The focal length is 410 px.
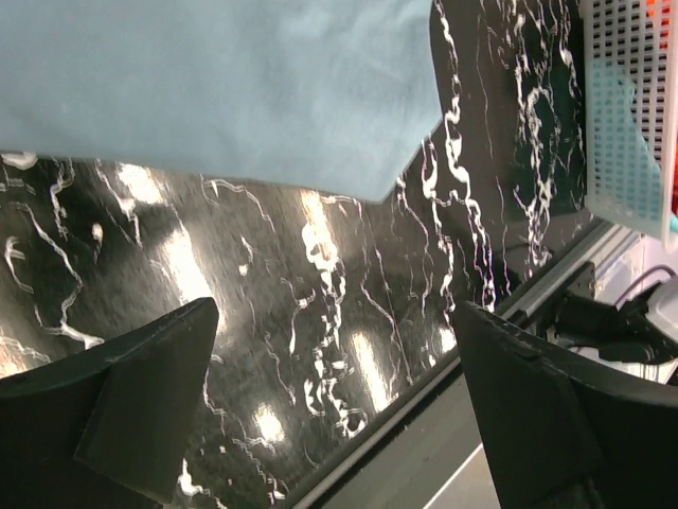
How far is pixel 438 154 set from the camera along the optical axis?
0.375m

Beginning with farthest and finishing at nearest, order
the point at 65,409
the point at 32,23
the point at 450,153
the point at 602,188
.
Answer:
the point at 602,188
the point at 450,153
the point at 32,23
the point at 65,409

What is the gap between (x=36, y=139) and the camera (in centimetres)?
20.0

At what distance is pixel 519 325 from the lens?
0.521 m

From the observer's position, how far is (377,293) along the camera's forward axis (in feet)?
1.190

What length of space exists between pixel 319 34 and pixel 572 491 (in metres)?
0.262

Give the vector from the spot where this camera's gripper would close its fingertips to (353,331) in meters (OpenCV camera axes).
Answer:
(0.013, 0.043, 0.204)

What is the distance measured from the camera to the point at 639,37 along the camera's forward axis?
425 mm

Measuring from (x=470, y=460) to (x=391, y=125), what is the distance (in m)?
0.433

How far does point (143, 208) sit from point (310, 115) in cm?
11.5

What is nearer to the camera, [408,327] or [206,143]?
[206,143]

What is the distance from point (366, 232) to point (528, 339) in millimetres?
240

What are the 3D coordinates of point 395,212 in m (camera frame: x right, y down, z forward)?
(0.047, -0.039, 0.357)

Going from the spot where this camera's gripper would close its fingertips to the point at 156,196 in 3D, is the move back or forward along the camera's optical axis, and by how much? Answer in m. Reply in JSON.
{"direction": "forward", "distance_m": 0.090}

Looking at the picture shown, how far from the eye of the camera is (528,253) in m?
0.506

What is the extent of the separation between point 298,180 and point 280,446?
0.696 ft

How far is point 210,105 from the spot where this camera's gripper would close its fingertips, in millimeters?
145

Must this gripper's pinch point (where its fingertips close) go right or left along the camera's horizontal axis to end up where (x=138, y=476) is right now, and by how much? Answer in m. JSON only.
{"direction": "left", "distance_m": 0.044}

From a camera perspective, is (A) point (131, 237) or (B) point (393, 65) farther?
(B) point (393, 65)

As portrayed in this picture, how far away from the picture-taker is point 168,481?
0.110 m

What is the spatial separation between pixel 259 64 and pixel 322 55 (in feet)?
0.141

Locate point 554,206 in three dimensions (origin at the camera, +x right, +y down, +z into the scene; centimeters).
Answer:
(27.3, -6.7, 52.4)

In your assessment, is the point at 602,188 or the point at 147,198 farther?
the point at 602,188

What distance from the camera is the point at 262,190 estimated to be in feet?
0.915

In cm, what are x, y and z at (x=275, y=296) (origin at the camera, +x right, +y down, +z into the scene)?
(-4.7, 2.8, 30.1)

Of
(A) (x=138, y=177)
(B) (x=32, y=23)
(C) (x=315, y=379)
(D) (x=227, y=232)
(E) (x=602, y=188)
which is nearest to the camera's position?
(B) (x=32, y=23)

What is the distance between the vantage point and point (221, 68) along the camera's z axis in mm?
226
